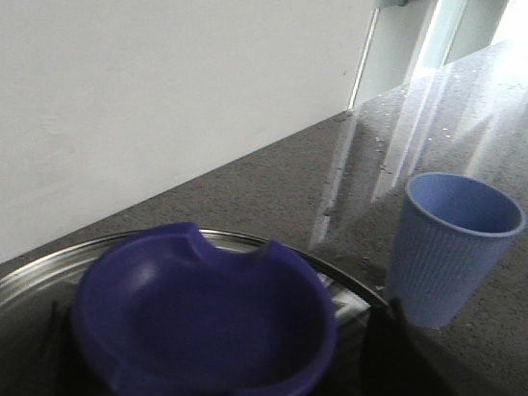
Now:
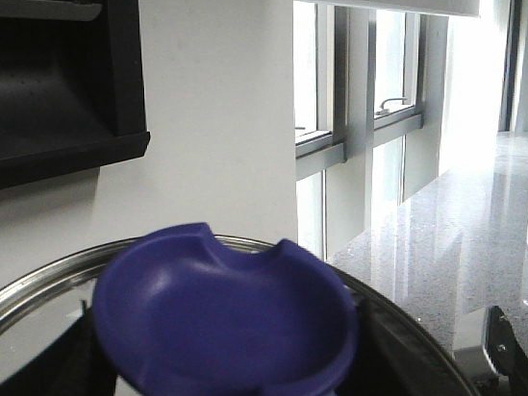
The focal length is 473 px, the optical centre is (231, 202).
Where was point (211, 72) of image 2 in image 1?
out of view
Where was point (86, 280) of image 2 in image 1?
moved
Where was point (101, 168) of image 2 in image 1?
out of view
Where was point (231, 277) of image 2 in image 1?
moved
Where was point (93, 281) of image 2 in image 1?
moved
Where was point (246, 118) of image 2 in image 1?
out of view
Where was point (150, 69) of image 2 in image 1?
out of view
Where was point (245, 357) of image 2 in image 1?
moved
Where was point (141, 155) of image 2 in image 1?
out of view
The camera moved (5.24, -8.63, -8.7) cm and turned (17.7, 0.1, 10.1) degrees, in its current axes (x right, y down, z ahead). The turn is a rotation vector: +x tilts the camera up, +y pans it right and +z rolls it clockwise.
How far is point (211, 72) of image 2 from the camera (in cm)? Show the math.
Match in image 1: out of view, so can't triangulate
Depth by eye: about 58.8 cm
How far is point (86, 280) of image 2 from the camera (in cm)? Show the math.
Match in image 1: it moved, so can't triangulate
Depth by eye: about 17.9 cm
